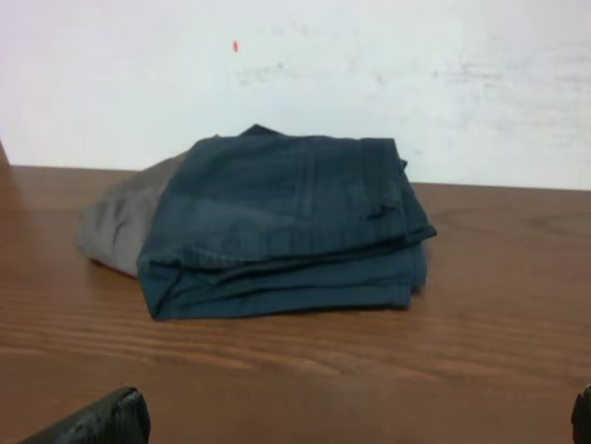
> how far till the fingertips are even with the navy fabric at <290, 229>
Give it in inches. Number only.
11.1
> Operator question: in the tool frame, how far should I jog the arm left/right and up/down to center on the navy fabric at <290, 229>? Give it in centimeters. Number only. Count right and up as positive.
-6.1, -8.0
